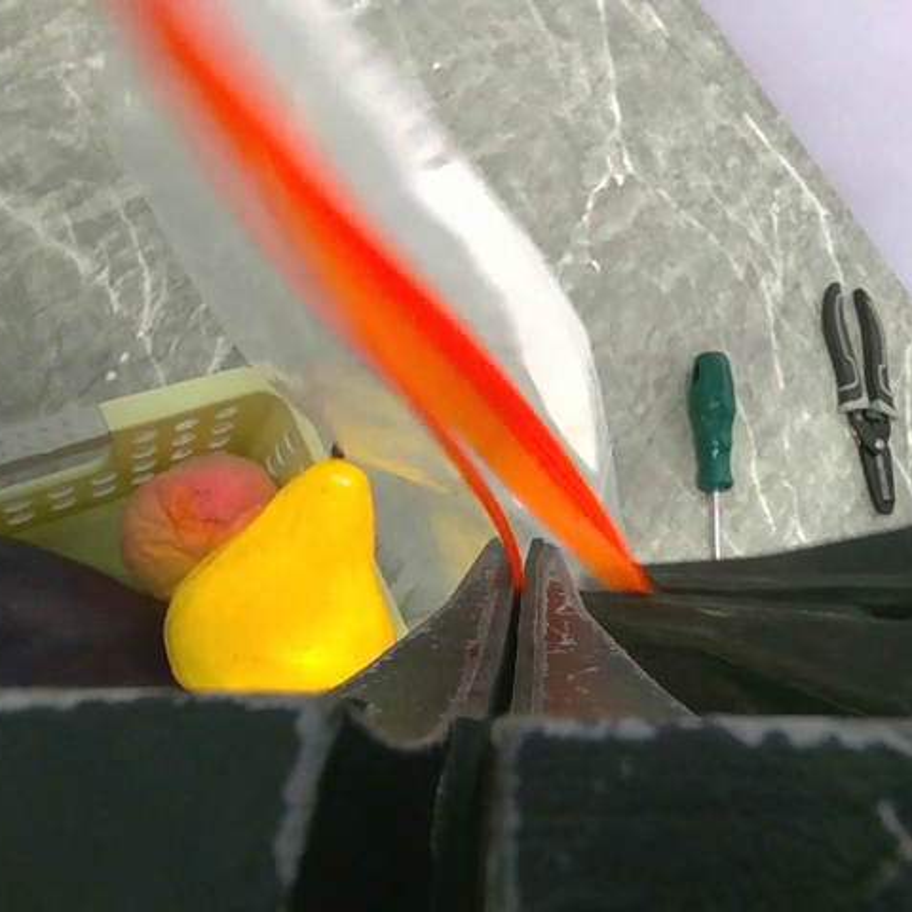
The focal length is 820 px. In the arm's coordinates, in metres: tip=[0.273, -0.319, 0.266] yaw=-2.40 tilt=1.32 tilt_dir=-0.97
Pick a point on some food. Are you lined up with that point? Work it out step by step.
Food: pixel (282, 589)
Where the gripper would land, going straight down: (265, 693)
Offset right in the picture ≈ -0.019 m (as if seen from straight overhead; perspective puts the point's pixel right of the landing spot)
Offset up in the picture ≈ 0.020 m
Picture right, in the arm's axes = (cos(yaw), sin(yaw)) = (cos(-2.40), sin(-2.40)) = (-0.737, -0.675)
Picture up, in the arm's axes = (-sin(yaw), cos(yaw)) = (0.675, -0.737)
Move = offset right × picture right + offset up × picture up = -0.019 × (-0.737, -0.675) + 0.020 × (0.675, -0.737) = (0.028, -0.002) m
New position = tip + move = (0.273, -0.319) + (0.028, -0.002) = (0.301, -0.321) m
Distance to move = √(0.028² + (-0.002)²) = 0.028 m
Lined up (within 0.02 m)? 0.028 ≥ 0.02, so no
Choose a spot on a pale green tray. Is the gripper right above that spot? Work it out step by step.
Pale green tray: pixel (25, 466)
Where the gripper would land, going straight down: (265, 693)
Offset right in the picture ≈ -0.099 m
Offset up in the picture ≈ 0.058 m
Picture right, in the arm's axes = (cos(yaw), sin(yaw)) = (cos(-2.40), sin(-2.40)) = (-0.737, -0.675)
Picture up, in the arm's axes = (-sin(yaw), cos(yaw)) = (0.675, -0.737)
Move = offset right × picture right + offset up × picture up = -0.099 × (-0.737, -0.675) + 0.058 × (0.675, -0.737) = (0.112, 0.024) m
New position = tip + move = (0.273, -0.319) + (0.112, 0.024) = (0.385, -0.295) m
Distance to move = √(0.112² + 0.024²) = 0.115 m
Lined up (within 0.02 m)? 0.115 ≥ 0.02, so no
